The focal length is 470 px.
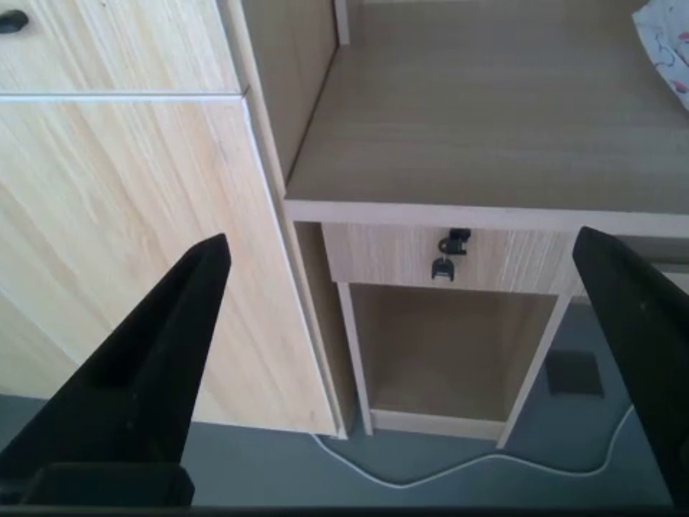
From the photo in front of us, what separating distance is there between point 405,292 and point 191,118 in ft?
2.297

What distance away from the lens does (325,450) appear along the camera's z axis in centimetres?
93.1

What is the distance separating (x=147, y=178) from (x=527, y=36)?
0.506 meters

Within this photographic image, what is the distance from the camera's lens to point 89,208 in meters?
0.486

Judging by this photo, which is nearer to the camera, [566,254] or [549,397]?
[566,254]

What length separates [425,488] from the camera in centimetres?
87.8

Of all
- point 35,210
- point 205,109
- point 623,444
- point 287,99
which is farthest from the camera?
point 623,444

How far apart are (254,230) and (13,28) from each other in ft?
0.793

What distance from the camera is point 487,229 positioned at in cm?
45.5

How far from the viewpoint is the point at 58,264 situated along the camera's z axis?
0.568m

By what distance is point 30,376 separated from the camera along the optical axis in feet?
2.766

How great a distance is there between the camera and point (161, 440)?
9.3 centimetres

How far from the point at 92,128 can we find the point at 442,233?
1.074 feet

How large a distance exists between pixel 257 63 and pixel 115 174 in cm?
17.9

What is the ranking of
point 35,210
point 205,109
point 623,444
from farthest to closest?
point 623,444
point 35,210
point 205,109

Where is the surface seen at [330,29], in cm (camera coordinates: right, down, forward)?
(-1.6, -28.7, 59.7)

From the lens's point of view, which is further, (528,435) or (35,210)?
(528,435)

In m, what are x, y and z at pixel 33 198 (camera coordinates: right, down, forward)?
(-0.315, -0.060, 0.487)

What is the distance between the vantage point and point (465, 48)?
1.992 ft

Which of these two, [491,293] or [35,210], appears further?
[491,293]

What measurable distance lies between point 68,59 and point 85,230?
0.202m

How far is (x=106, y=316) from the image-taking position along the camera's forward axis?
642 mm

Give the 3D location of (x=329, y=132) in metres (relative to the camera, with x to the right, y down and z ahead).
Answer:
(-0.015, -0.134, 0.509)
